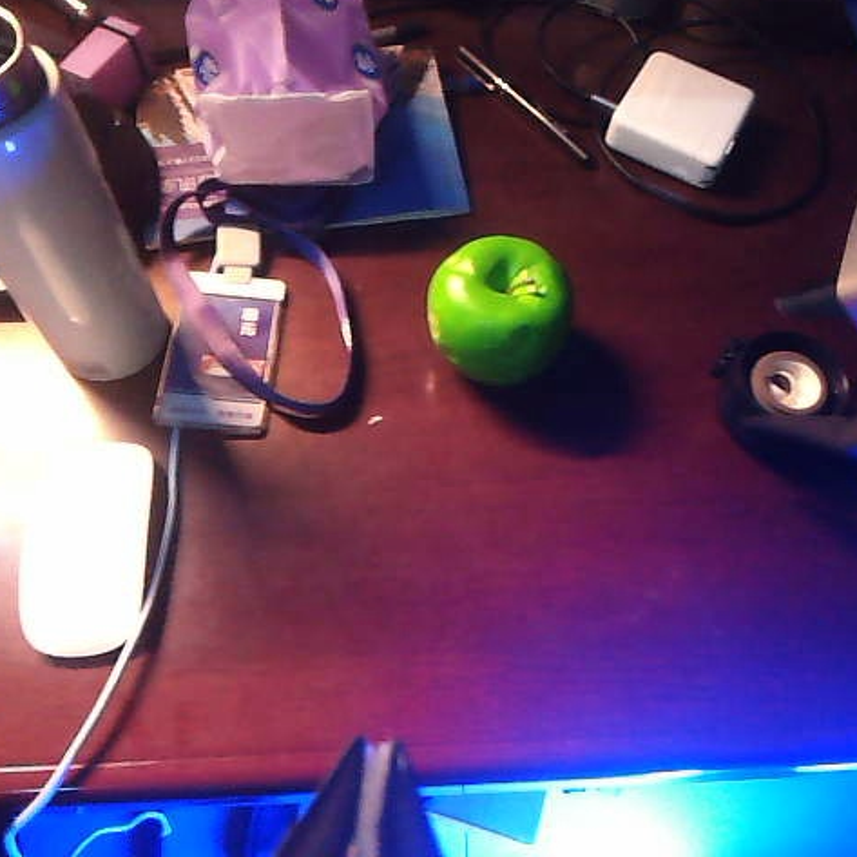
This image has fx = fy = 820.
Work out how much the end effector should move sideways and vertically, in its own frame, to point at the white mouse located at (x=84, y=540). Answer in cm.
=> left 18.1, down 17.5
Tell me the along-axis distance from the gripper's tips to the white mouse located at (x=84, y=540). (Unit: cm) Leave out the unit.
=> 27.1
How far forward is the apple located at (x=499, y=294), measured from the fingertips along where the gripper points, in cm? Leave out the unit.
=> 34.8
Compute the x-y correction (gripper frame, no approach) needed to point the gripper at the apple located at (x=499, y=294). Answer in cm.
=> right 2.9, down 7.1
